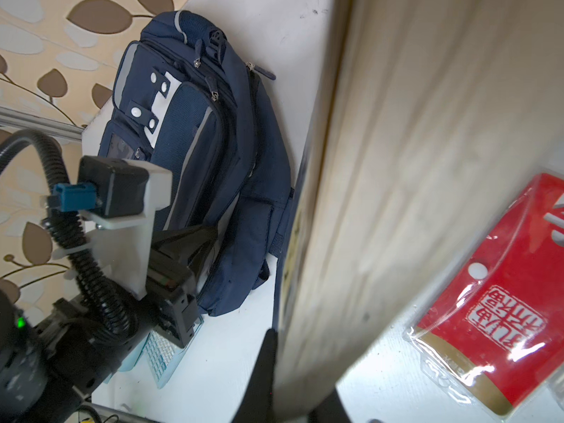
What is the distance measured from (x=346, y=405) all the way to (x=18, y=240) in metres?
0.875

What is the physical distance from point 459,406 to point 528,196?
0.554 ft

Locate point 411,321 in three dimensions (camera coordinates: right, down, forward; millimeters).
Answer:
(120, 95, 217)

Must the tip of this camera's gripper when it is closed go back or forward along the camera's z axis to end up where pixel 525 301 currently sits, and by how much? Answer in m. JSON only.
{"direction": "forward", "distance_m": 0.079}

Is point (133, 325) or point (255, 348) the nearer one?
point (133, 325)

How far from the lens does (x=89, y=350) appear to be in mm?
181

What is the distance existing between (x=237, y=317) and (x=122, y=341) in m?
0.164

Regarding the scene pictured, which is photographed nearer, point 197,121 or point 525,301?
point 525,301

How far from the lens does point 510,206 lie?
7.13 inches

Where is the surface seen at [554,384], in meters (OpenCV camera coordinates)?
(0.196, 0.116, 0.168)

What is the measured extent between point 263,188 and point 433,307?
212mm

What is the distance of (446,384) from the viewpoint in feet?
0.665

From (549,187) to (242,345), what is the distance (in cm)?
35.3

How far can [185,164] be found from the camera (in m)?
0.324

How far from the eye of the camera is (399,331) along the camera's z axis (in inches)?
8.82

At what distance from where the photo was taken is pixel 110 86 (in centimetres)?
65.0

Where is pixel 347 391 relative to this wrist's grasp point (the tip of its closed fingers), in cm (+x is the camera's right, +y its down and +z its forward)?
(6.6, 12.6, 15.3)

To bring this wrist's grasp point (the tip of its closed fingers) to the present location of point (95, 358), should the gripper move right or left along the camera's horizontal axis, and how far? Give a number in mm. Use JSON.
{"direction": "left", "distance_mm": 144}

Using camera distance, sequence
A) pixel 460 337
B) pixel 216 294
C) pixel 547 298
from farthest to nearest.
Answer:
pixel 216 294
pixel 460 337
pixel 547 298

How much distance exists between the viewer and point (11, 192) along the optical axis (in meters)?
0.656

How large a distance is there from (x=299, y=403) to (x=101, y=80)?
826 mm

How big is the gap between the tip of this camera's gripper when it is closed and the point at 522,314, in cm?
19.7

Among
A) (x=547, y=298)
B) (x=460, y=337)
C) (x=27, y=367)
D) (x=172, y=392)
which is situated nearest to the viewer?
(x=27, y=367)

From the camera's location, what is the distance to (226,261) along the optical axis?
0.307m

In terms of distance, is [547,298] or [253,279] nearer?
[547,298]

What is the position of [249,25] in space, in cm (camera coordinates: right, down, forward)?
(-4.9, -26.3, 35.8)

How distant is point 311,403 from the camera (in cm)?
6.3
